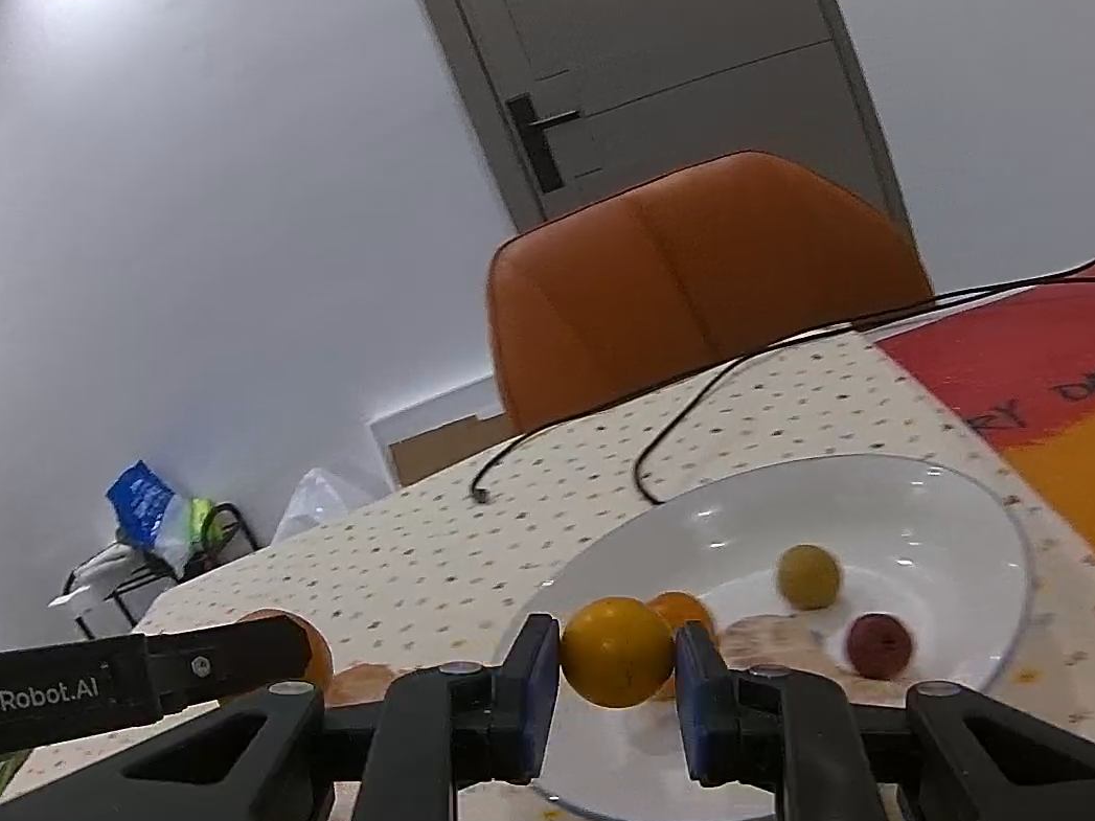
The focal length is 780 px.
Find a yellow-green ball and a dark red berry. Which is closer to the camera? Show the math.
Yellow-green ball: pixel (808, 578), depth ≈ 30.6 cm
Dark red berry: pixel (877, 643), depth ≈ 25.4 cm
Comparison: 25.4 < 30.6
Answer: dark red berry
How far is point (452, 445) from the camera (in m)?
1.856
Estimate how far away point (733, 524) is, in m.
0.363
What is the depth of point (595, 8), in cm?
156.9
